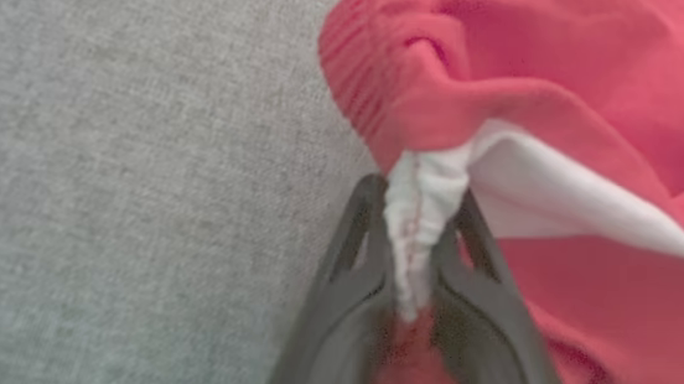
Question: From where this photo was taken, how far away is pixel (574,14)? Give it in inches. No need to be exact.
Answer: 4 inches

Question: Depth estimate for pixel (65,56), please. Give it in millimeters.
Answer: 133 millimeters

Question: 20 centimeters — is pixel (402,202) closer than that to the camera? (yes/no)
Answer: yes

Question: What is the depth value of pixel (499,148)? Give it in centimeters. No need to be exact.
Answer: 9 centimeters

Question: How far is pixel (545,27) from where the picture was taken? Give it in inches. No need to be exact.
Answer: 4 inches

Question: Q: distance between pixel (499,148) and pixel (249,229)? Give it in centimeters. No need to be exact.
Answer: 6 centimeters

